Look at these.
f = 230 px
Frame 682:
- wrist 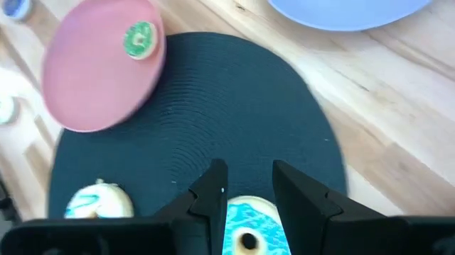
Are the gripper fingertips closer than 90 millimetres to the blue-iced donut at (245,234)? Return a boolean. false
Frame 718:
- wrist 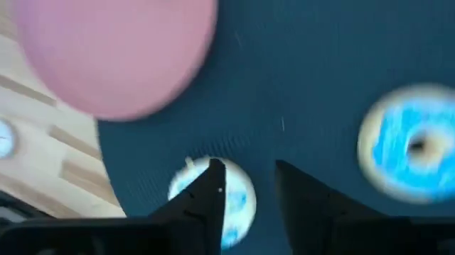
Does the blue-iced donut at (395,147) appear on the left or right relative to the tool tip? right
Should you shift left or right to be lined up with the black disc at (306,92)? right
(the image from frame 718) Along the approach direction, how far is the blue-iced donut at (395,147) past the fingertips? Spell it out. sixty-four millimetres
